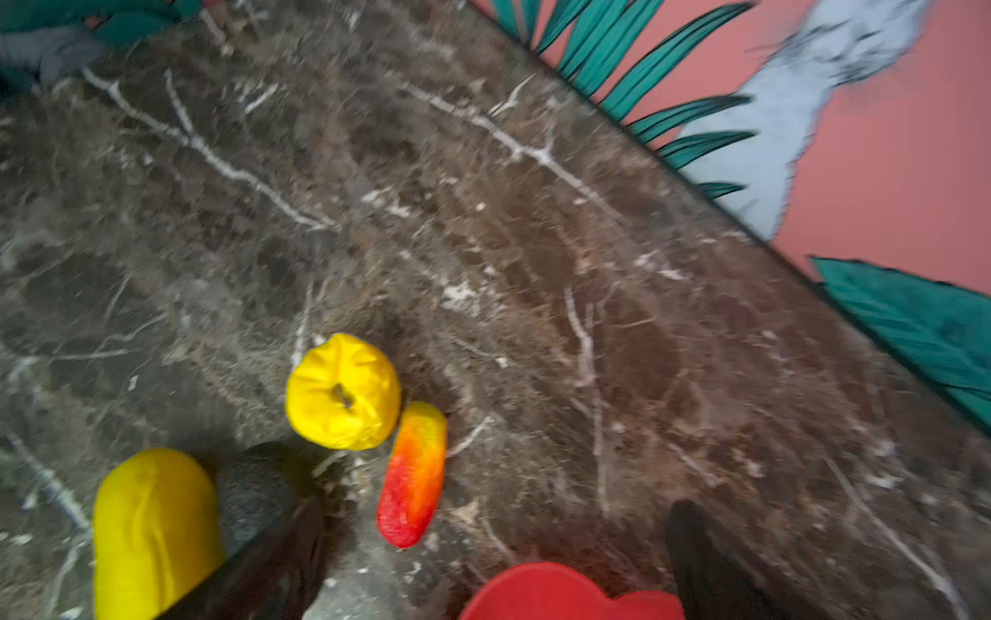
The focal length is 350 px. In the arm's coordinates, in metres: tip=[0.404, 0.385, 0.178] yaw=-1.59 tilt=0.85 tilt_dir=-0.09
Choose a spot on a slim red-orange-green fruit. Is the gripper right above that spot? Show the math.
Slim red-orange-green fruit: at (414, 476)
Going straight down, the gripper lands at: (469, 483)
Error right in the image ≈ -0.035 m
Error up in the image ≈ 0.005 m
Image right, in the arm's axes = (cos(yaw), sin(yaw)) = (cos(-1.59), sin(-1.59)) = (-0.019, -1.000)
Image up, in the arm's axes = (-sin(yaw), cos(yaw)) = (1.000, -0.019)
Move = error right × image right + error up × image up = -0.035 × (-0.019, -1.000) + 0.005 × (1.000, -0.019) = (0.006, 0.035) m
New position = tip + move = (0.404, 0.385) + (0.006, 0.035) = (0.410, 0.420) m
Distance to move = √(0.006² + 0.035²) = 0.036 m
Lined up (within 0.02 m)? 0.036 ≥ 0.02, so no
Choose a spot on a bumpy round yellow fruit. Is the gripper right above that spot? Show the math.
Bumpy round yellow fruit: at (342, 392)
Going straight down, the gripper lands at: (469, 483)
Error right in the image ≈ -0.078 m
Error up in the image ≈ 0.049 m
Image right, in the arm's axes = (cos(yaw), sin(yaw)) = (cos(-1.59), sin(-1.59)) = (-0.019, -1.000)
Image up, in the arm's axes = (-sin(yaw), cos(yaw)) = (1.000, -0.019)
Move = error right × image right + error up × image up = -0.078 × (-0.019, -1.000) + 0.049 × (1.000, -0.019) = (0.050, 0.077) m
New position = tip + move = (0.404, 0.385) + (0.050, 0.077) = (0.454, 0.462) m
Distance to move = √(0.050² + 0.077²) = 0.092 m
Lined up (within 0.02 m)? 0.092 ≥ 0.02, so no
